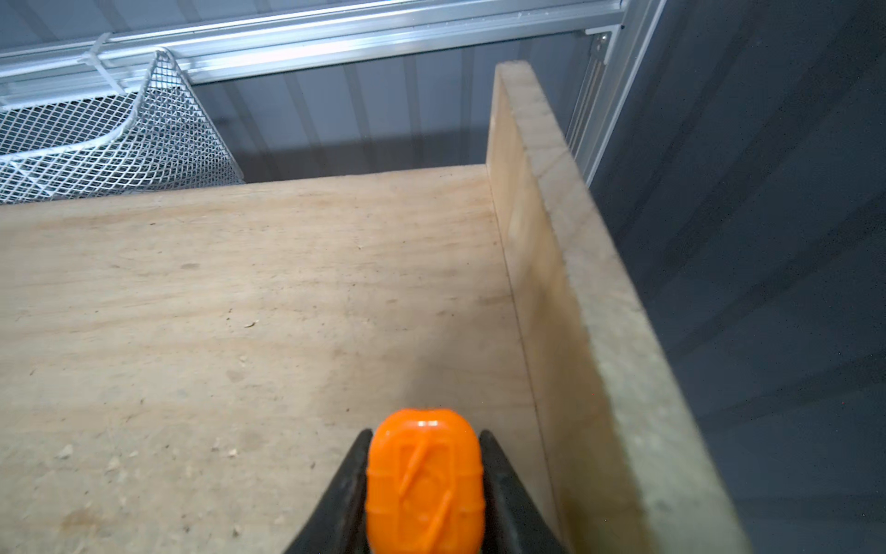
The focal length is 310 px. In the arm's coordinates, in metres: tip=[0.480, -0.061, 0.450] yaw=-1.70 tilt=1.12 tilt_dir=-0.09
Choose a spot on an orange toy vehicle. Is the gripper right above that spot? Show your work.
Orange toy vehicle: at (425, 478)
Where the gripper would land: (423, 446)
Error right in the picture ~ 0.003 m
Error up in the picture ~ -0.010 m
Picture right, in the arm's axes = (cos(yaw), sin(yaw)) = (cos(-1.70), sin(-1.70)) = (-0.129, -0.992)
Picture up, in the arm's axes = (-sin(yaw), cos(yaw)) = (0.992, -0.129)
Move = error right * picture right + error up * picture up = 0.003 * (-0.129, -0.992) + (-0.010) * (0.992, -0.129) = (-0.010, -0.002) m
Goal = tip + move = (0.480, -0.061) + (-0.010, -0.002) = (0.470, -0.063) m
Distance to move = sqrt((-0.010)**2 + (-0.002)**2) = 0.010 m
Lined up (within 0.02 m)? 0.010 < 0.02, so yes
